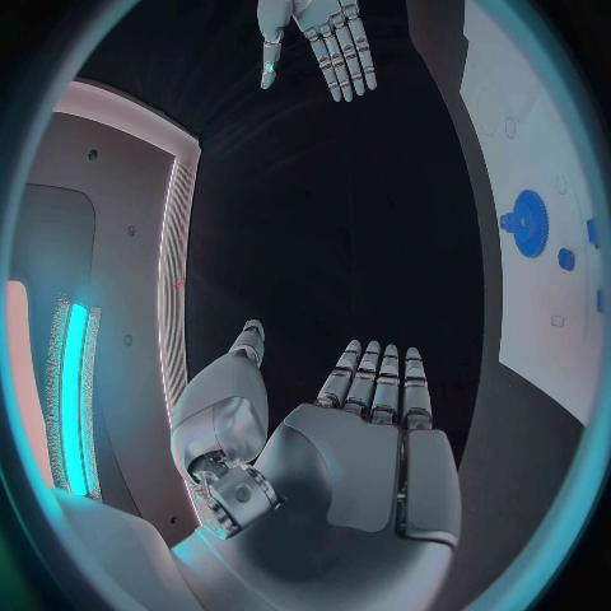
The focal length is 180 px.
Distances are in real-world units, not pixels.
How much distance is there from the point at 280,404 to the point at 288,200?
772 millimetres

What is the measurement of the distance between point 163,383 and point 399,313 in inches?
71.85

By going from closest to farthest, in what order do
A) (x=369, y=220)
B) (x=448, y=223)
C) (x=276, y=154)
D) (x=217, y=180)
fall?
(x=448, y=223)
(x=369, y=220)
(x=276, y=154)
(x=217, y=180)

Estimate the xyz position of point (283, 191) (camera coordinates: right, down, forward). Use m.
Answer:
(-0.122, -0.443, 0.762)

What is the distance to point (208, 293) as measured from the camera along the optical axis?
3.378 feet

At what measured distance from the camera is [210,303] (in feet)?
3.329

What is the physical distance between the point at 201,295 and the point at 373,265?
109.0 centimetres

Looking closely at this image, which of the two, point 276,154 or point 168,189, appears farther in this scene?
point 168,189

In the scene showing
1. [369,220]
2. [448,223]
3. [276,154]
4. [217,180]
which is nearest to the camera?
[448,223]

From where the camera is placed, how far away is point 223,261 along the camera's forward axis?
95.8cm

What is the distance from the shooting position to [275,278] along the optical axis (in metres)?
0.778

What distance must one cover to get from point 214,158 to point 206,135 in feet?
1.219

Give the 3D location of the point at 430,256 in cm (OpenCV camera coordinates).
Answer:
(41.5, -13.4, 49.0)

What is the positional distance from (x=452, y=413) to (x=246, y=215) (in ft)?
3.822

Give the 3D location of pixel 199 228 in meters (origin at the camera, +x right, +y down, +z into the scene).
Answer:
(-0.828, -0.471, 1.107)

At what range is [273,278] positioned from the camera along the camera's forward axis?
0.784 metres

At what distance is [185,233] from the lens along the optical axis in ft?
3.861

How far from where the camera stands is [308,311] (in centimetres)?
70.6

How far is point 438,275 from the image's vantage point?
0.478 metres

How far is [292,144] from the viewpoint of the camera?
2.422 feet

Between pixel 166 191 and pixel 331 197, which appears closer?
pixel 331 197

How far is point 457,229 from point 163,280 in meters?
1.802

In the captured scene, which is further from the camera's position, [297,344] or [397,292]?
[297,344]
